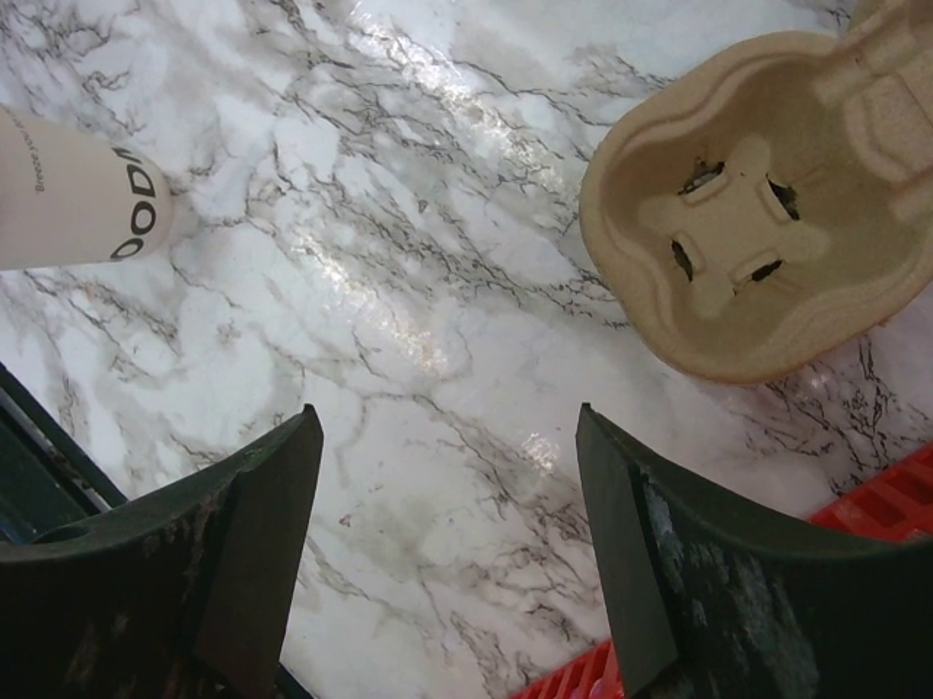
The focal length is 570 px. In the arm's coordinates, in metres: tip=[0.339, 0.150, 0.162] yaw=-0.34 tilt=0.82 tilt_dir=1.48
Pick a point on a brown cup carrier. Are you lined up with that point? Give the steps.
Brown cup carrier: at (755, 203)
Spot straight below the gripper: (533, 366)
Error right in the picture: about 0.096 m
Error up in the picture: about 0.070 m
Picture right, in the arm's axes = (cos(yaw), sin(yaw)) = (cos(-0.34), sin(-0.34)) = (0.943, -0.333)
Picture up, in the arm's axes = (-sin(yaw), cos(yaw)) = (0.333, 0.943)
Move = error right * picture right + error up * picture up = 0.096 * (0.943, -0.333) + 0.070 * (0.333, 0.943) = (0.114, 0.034) m
Goal = tip + move = (0.339, 0.150) + (0.114, 0.034) = (0.453, 0.184) m
Distance to move = sqrt(0.114^2 + 0.034^2) = 0.119 m
Lined up (within 0.02 m)? 0.119 >= 0.02, so no
